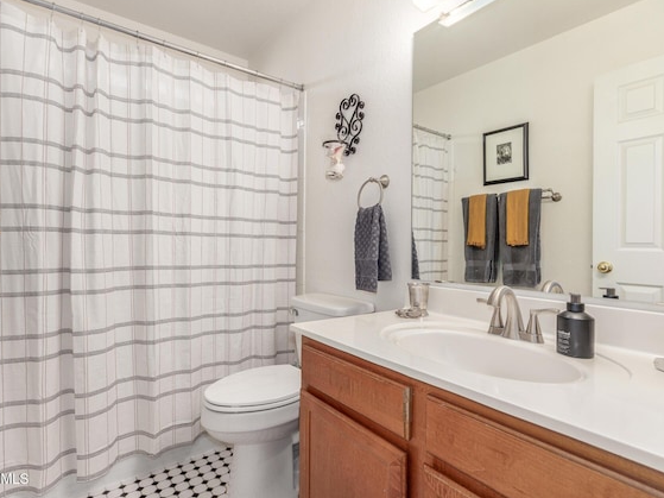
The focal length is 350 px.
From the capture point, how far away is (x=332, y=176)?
1.75 metres

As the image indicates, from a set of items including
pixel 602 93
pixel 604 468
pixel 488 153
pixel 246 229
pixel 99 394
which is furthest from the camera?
pixel 246 229

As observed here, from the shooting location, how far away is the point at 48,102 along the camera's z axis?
1.34 metres

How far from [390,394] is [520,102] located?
0.98 metres

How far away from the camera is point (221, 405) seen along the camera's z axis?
1263 millimetres

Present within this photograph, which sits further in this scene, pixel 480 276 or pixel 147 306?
pixel 147 306

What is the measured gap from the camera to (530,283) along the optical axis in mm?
1117

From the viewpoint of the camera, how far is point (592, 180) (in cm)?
98

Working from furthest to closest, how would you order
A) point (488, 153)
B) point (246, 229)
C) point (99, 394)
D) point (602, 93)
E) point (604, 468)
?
point (246, 229) > point (99, 394) > point (488, 153) > point (602, 93) > point (604, 468)

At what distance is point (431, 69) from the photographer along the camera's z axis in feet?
4.49

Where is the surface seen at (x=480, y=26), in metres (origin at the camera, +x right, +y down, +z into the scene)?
(0.52, -0.78, 1.24)

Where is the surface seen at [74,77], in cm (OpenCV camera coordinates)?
(-106, -70, 140)

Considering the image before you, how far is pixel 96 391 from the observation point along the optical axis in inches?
56.3

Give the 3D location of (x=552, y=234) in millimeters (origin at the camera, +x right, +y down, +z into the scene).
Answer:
(666, -43, 1069)

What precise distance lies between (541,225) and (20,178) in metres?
1.86

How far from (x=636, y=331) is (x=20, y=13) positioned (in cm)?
226

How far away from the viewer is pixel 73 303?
137cm

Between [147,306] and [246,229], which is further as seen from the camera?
[246,229]

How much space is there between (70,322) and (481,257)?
1633mm

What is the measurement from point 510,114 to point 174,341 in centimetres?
167

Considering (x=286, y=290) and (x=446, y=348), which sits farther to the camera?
(x=286, y=290)

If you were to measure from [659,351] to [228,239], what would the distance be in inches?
65.1

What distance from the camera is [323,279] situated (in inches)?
75.2
